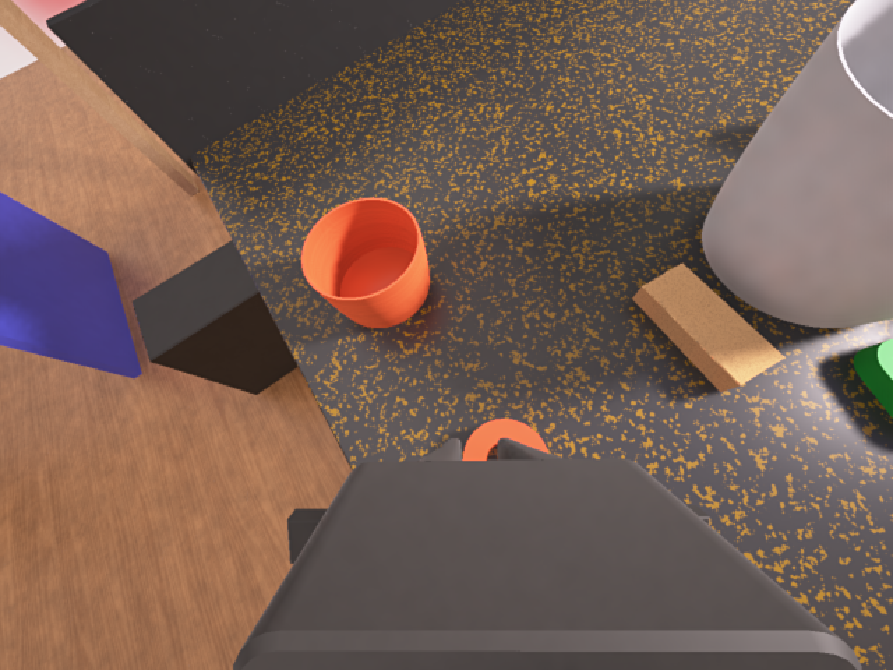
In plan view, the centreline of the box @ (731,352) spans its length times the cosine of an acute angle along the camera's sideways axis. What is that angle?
61 degrees
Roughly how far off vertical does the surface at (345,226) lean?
2 degrees
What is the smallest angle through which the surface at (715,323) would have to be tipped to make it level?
0 degrees
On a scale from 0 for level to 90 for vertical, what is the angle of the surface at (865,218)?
89 degrees
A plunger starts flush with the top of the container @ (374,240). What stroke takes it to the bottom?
67 millimeters
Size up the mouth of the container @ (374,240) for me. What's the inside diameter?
105 millimeters
